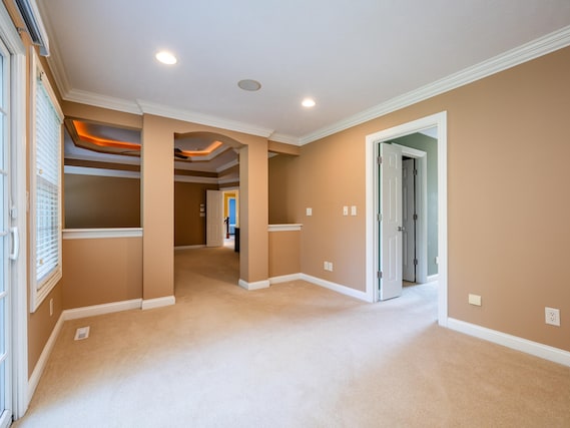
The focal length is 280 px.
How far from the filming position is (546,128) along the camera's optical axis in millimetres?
2083

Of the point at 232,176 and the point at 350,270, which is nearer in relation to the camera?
the point at 350,270

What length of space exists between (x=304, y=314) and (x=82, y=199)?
6995mm

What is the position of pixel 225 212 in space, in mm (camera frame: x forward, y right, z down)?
(15822, -3275, -56)

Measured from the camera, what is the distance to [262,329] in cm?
277

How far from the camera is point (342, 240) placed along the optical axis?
13.2 feet

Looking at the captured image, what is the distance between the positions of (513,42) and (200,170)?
832cm

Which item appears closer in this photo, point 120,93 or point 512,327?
point 512,327

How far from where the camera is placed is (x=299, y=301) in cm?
364

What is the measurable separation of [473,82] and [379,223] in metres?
1.80

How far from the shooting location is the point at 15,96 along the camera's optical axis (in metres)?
1.63

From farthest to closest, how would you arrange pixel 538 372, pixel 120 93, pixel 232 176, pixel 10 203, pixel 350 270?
pixel 232 176, pixel 350 270, pixel 120 93, pixel 538 372, pixel 10 203

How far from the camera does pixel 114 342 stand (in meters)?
2.53

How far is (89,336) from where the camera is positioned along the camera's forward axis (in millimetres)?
2665

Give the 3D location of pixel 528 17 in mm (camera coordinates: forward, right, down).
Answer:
(1825, 1656, -1333)

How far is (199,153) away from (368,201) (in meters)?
5.04

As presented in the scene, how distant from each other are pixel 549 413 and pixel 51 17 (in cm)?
396

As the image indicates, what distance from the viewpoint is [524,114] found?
2.20 meters

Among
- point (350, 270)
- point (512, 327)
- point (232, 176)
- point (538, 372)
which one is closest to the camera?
point (538, 372)

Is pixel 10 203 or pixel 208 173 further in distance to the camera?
pixel 208 173

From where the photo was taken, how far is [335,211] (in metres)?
4.13

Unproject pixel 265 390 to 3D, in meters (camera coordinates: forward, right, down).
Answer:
(1.81, -0.12, 1.14)

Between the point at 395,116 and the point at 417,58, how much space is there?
0.93m
